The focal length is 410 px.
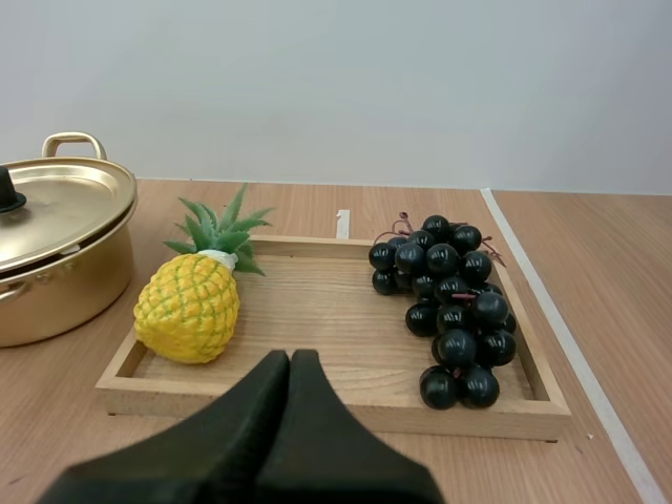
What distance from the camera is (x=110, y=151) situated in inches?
18.59

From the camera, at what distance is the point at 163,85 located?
0.42 m

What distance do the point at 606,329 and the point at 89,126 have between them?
1.782 feet

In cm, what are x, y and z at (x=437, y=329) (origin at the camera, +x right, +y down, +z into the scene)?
(6.6, 4.9, 27.1)

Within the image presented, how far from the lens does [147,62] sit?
411mm

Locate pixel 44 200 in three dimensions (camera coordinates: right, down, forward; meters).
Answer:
(-0.212, -0.041, 0.291)

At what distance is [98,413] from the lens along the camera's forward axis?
0.785ft

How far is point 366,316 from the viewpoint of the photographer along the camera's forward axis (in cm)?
29.5

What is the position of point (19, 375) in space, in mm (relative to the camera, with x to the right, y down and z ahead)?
(-206, 77, 260)

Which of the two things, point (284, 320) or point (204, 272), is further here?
point (284, 320)

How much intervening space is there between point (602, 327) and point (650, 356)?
0.03 metres

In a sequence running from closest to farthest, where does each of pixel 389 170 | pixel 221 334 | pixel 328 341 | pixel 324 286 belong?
pixel 221 334 → pixel 328 341 → pixel 324 286 → pixel 389 170

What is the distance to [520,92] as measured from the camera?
0.41 meters

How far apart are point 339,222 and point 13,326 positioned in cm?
27.4

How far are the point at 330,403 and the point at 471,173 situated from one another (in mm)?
435

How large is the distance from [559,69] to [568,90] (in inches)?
0.99

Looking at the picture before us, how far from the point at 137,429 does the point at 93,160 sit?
233 millimetres

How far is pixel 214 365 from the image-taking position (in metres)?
0.26

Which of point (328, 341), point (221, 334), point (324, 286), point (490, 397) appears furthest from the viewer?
point (324, 286)

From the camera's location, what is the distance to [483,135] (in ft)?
1.45

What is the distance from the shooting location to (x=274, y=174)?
480 millimetres

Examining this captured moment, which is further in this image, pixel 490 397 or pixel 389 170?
pixel 389 170
